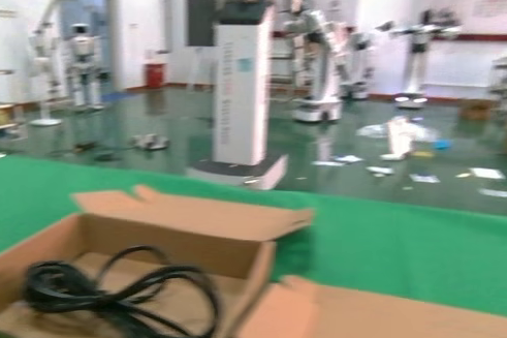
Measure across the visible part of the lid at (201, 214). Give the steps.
True size ~ 30.8 cm
Endpoints: (73, 196), (301, 228)
Size in pixels = sqrt((301 - 73)**2 + (228 - 196)**2) = 230 px
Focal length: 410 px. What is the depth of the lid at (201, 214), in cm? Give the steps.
Depth = focal length * true size / size in pixels = 410 * 30.8 / 230 = 54.9 cm
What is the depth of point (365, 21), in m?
6.224
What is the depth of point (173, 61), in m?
7.119
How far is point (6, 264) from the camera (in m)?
0.405
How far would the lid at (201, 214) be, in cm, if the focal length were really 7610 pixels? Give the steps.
Depth = focal length * true size / size in pixels = 7610 * 30.8 / 230 = 1019.1 cm
